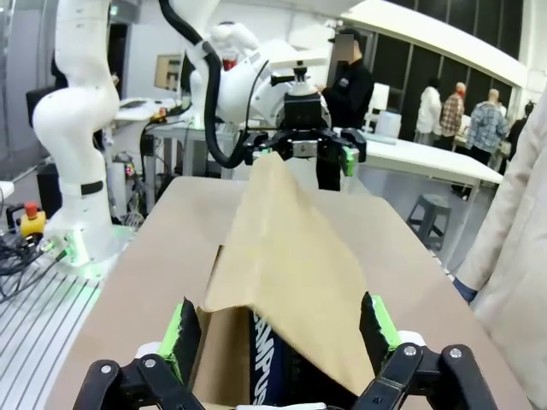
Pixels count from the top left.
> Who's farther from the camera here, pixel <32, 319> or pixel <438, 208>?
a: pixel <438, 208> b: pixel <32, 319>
a
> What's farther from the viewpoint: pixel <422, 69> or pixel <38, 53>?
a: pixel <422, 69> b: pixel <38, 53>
a
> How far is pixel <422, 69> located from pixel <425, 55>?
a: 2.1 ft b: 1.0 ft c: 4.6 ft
b
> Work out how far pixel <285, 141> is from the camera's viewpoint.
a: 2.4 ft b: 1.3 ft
b
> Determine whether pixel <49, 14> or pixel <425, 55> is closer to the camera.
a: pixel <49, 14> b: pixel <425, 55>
a
